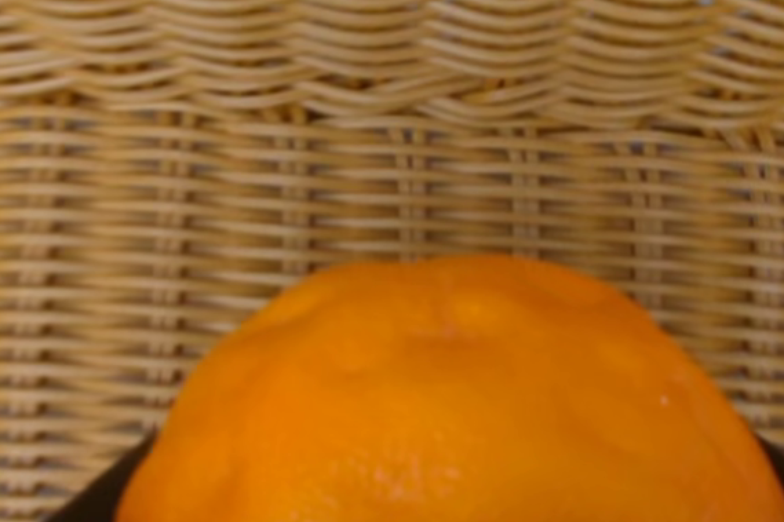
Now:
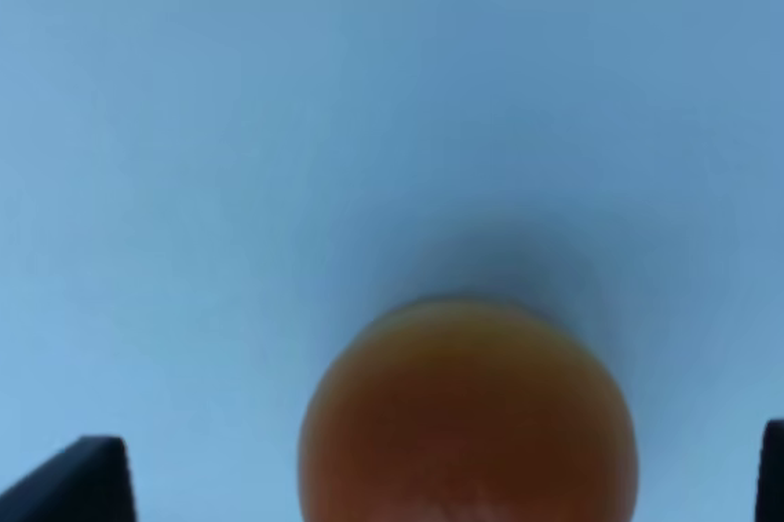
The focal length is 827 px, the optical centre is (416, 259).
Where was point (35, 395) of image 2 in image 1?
out of view
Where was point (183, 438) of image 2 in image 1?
out of view
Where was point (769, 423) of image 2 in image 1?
on the gripper
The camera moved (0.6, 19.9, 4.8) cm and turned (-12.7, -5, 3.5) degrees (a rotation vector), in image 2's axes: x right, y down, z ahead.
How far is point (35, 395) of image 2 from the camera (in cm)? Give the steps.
Same point in image 1: out of view, so can't triangulate
Estimated depth ≈ 20.0 cm
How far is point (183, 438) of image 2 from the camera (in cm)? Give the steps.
Same point in image 1: out of view, so can't triangulate
Estimated depth ≈ 19.9 cm
